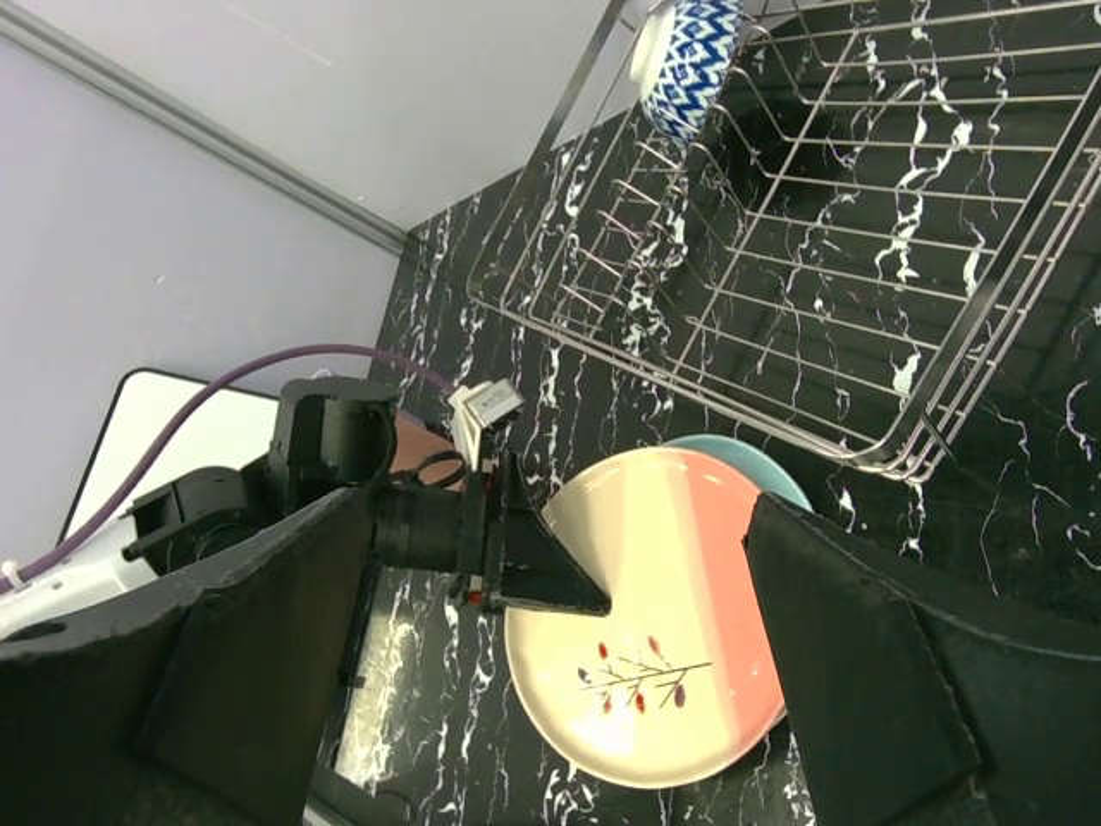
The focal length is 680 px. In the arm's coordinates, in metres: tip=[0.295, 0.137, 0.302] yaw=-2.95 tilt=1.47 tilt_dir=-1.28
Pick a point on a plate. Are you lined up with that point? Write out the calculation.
Plate: pixel (656, 692)
Spot straight below the gripper: (978, 677)
Offset right in the picture ≈ -0.171 m
Offset up in the picture ≈ 0.012 m, ignoring height (the point only appears below the landing spot because of the viewpoint)
Picture right, in the arm's axes = (cos(yaw), sin(yaw)) = (cos(-2.95), sin(-2.95)) = (-0.982, -0.190)
Picture up, in the arm's axes = (-sin(yaw), cos(yaw)) = (0.190, -0.982)
Move = offset right · picture right + offset up · picture up = -0.171 · (-0.982, -0.190) + 0.012 · (0.190, -0.982) = (0.170, 0.021) m
New position = tip + move = (0.295, 0.137) + (0.170, 0.021) = (0.465, 0.158) m
Distance to move = √(0.170² + 0.021²) = 0.171 m
Lined up (within 0.02 m)? 0.171 ≥ 0.02, so no
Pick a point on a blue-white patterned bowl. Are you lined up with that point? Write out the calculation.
Blue-white patterned bowl: pixel (685, 47)
Spot straight below the gripper: (978, 677)
Offset right in the picture ≈ -0.026 m
Offset up in the picture ≈ 0.417 m
Picture right, in the arm's axes = (cos(yaw), sin(yaw)) = (cos(-2.95), sin(-2.95)) = (-0.982, -0.190)
Picture up, in the arm's axes = (-sin(yaw), cos(yaw)) = (0.190, -0.982)
Move = offset right · picture right + offset up · picture up = -0.026 · (-0.982, -0.190) + 0.417 · (0.190, -0.982) = (0.105, -0.405) m
New position = tip + move = (0.295, 0.137) + (0.105, -0.405) = (0.400, -0.268) m
Distance to move = √(0.105² + (-0.405)²) = 0.418 m
Lined up (within 0.02 m)? 0.418 ≥ 0.02, so no
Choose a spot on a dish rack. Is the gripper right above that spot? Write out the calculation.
Dish rack: pixel (828, 271)
Spot straight below the gripper: (978, 677)
Offset right in the picture ≈ -0.009 m
Offset up in the picture ≈ 0.262 m
Picture right, in the arm's axes = (cos(yaw), sin(yaw)) = (cos(-2.95), sin(-2.95)) = (-0.982, -0.190)
Picture up, in the arm's axes = (-sin(yaw), cos(yaw)) = (0.190, -0.982)
Move = offset right · picture right + offset up · picture up = -0.009 · (-0.982, -0.190) + 0.262 · (0.190, -0.982) = (0.059, -0.256) m
New position = tip + move = (0.295, 0.137) + (0.059, -0.256) = (0.354, -0.119) m
Distance to move = √(0.059² + (-0.256)²) = 0.263 m
Lined up (within 0.02 m)? 0.263 ≥ 0.02, so no
